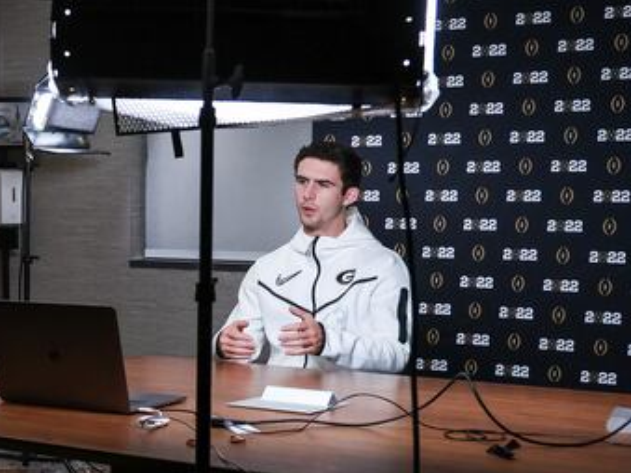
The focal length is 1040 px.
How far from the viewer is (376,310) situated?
305cm

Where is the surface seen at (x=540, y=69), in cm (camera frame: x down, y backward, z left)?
(-69, -433, -92)

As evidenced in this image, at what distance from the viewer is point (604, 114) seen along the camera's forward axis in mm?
4224

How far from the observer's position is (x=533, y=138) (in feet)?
14.3

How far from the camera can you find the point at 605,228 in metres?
4.23

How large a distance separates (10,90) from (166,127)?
150 inches

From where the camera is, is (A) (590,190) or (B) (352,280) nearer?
(B) (352,280)

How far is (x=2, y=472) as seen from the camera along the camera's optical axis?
4.40 metres

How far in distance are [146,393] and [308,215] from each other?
1.14m

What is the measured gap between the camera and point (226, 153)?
16.5ft

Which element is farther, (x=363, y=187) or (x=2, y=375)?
(x=363, y=187)

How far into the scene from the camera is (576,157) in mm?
4274

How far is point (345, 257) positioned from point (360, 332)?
257mm

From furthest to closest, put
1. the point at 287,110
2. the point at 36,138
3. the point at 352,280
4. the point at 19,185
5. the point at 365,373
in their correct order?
the point at 19,185 > the point at 36,138 > the point at 352,280 > the point at 365,373 > the point at 287,110

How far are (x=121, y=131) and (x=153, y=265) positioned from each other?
10.6ft

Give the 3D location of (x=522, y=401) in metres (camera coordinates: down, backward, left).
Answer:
(0.35, -2.26, -0.44)

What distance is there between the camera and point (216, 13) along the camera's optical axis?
1.55m

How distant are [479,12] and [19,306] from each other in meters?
2.95

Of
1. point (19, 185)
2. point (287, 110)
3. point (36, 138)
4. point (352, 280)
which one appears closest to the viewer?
point (287, 110)

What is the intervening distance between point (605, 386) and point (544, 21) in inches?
59.1

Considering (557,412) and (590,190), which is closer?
(557,412)

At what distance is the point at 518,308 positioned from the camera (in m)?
4.40

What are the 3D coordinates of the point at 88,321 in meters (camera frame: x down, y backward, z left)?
(0.16, -1.95, 0.43)
